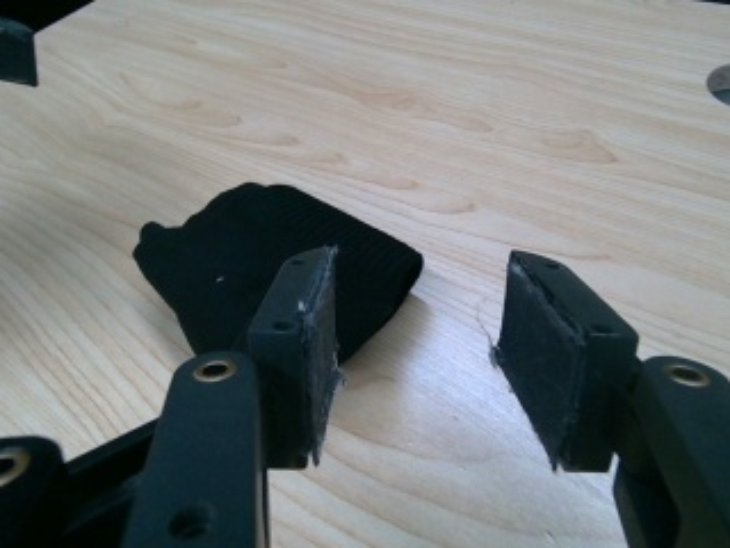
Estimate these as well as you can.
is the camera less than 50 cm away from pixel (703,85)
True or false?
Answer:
true
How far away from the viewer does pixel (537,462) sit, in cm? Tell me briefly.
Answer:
Somewhere near 16.3 cm.
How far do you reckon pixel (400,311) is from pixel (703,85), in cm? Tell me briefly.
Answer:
~21.8 cm
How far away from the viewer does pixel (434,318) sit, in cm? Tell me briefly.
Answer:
20.4 cm.
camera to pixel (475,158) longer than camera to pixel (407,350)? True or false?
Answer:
true
